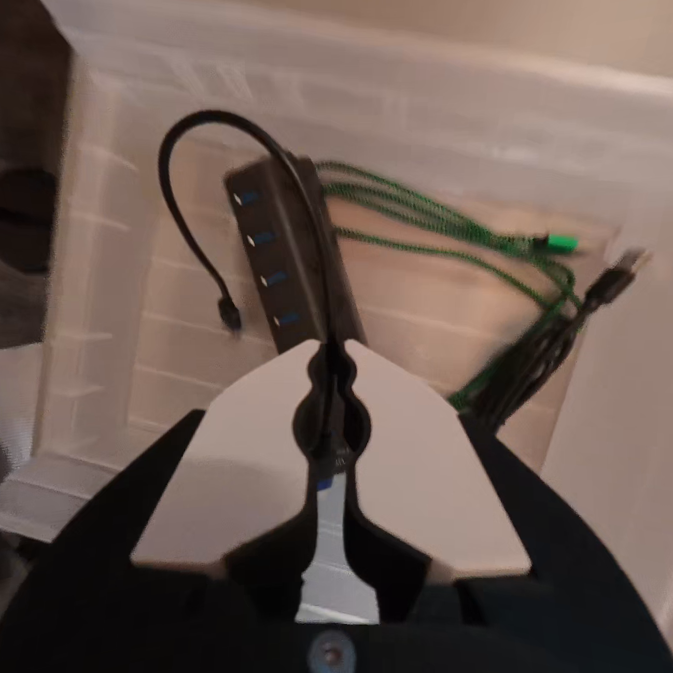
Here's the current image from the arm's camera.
How long would a straight line from the surface at (635, 334) to the surface at (126, 123) be? No need to be exact.
~27cm
From where this photo was taken, how far away is the surface at (12, 242)? No need to be exact.
Estimated at 103cm.
hey which is further back, the surface at (493, 74) or the surface at (126, 123)
The surface at (126, 123) is further.
Quick sanity check: the surface at (635, 334) more than 10cm out from the camera? Write 1 for yes and 0 for no.
1
Can you tell how far the surface at (511, 250) is from the camera? No need to be exact.
It's roughly 23cm from the lens.
How much more depth does the surface at (140, 402) have than the surface at (640, 150)? No need to be exact.
Roughly 10cm.
how far is the surface at (12, 242) from the surface at (493, 74) in real life
No need to be exact.
Straight line: 122cm.
